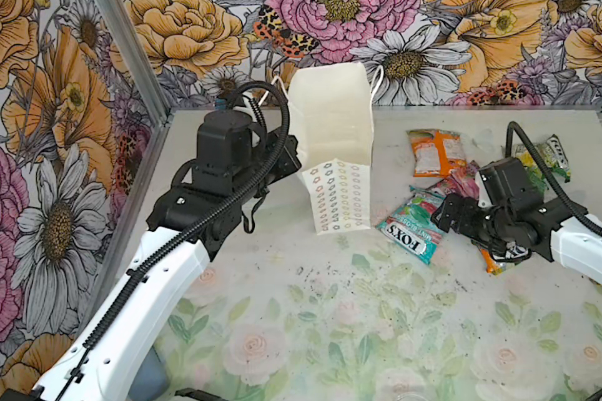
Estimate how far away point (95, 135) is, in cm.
97.9
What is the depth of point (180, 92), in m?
1.24
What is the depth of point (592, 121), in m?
1.24
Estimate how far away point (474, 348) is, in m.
0.85
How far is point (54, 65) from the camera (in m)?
0.85
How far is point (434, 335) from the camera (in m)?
0.87
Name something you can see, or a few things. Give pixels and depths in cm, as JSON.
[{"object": "orange snack packet", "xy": [436, 152], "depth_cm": 110.8}]
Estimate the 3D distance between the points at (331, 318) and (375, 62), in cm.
60.3
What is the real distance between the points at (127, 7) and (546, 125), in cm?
104.1
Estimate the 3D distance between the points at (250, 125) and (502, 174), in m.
0.36
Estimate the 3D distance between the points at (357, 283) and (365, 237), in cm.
9.8
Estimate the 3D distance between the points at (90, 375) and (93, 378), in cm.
0.5
